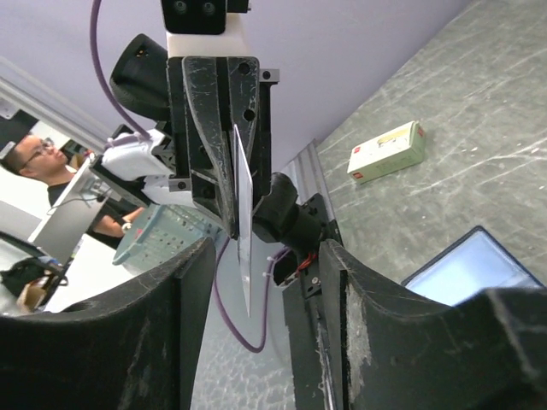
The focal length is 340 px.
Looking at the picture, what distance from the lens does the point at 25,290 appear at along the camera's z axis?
252.8 cm

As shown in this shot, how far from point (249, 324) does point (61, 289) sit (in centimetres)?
273.3

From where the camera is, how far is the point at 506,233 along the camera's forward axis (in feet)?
1.05

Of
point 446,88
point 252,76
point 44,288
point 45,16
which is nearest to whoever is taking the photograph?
point 252,76

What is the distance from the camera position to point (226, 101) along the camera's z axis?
0.722 ft

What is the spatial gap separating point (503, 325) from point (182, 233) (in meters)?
0.85

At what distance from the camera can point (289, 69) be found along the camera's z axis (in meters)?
0.67

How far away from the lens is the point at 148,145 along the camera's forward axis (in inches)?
16.64

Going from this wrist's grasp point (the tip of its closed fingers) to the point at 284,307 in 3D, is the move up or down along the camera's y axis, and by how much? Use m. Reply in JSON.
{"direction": "down", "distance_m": 0.143}

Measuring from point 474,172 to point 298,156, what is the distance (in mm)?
440

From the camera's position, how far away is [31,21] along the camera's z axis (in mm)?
615

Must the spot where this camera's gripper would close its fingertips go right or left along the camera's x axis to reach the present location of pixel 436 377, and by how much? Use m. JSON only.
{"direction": "right", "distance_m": 0.017}

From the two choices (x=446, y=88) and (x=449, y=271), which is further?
(x=446, y=88)

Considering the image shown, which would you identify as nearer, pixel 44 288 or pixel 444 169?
pixel 444 169

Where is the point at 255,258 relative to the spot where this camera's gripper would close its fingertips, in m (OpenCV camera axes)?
(-0.044, 0.092, 0.508)

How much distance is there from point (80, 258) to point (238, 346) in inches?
109.72

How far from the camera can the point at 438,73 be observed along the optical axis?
0.55 meters

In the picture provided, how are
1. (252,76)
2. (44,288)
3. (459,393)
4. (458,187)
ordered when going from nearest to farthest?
1. (459,393)
2. (252,76)
3. (458,187)
4. (44,288)

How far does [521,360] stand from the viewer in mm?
30

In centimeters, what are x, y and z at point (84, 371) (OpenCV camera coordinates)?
(-2.6, 2.2, 4.4)

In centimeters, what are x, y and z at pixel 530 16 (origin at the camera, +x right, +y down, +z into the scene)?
(34.1, -25.4, 45.4)

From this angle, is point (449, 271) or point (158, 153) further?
point (158, 153)

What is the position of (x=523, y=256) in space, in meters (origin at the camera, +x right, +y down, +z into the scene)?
(0.218, 0.048, 0.297)

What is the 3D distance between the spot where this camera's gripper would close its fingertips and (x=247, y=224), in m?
0.02

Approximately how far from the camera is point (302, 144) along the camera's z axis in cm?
77.3

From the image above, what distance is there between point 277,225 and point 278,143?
0.35m

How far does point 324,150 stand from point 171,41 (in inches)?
19.89
